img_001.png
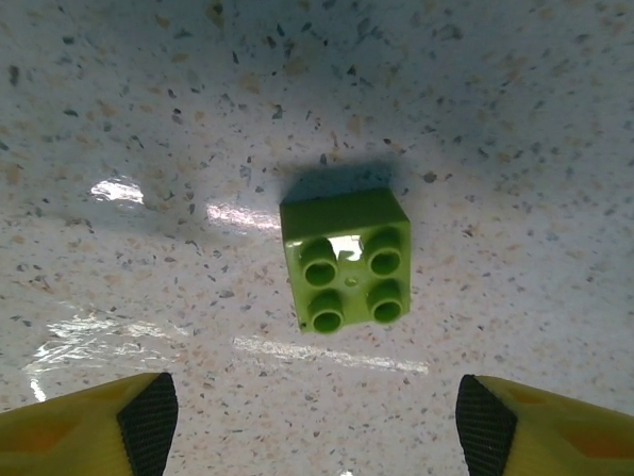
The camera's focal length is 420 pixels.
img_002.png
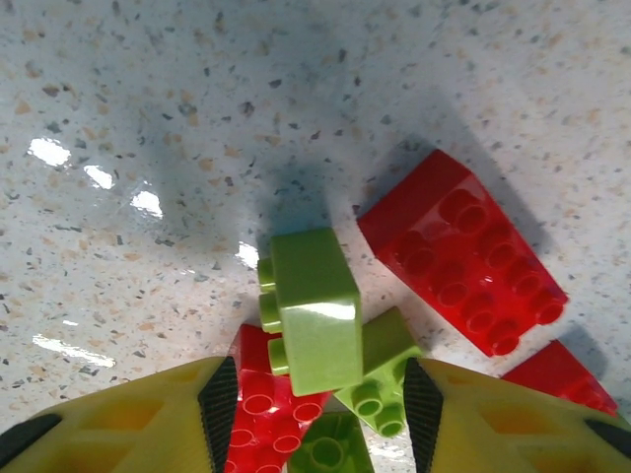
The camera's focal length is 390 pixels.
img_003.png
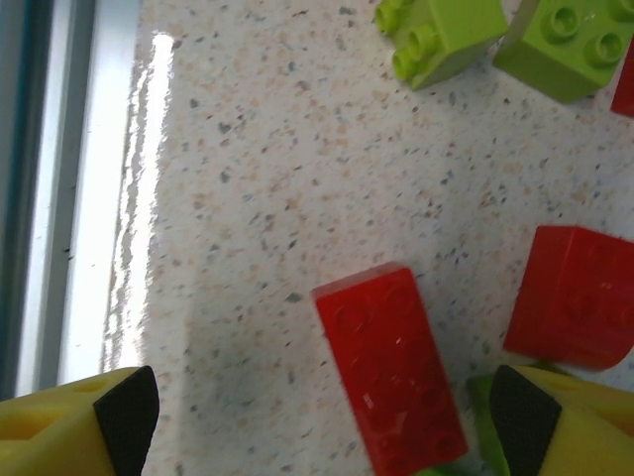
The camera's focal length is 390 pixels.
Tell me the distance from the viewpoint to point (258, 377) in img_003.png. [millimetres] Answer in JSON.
{"answer_mm": 136}

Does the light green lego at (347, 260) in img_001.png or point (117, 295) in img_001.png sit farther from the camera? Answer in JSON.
{"answer": "point (117, 295) in img_001.png"}

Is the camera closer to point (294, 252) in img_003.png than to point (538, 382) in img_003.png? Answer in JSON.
{"answer": false}

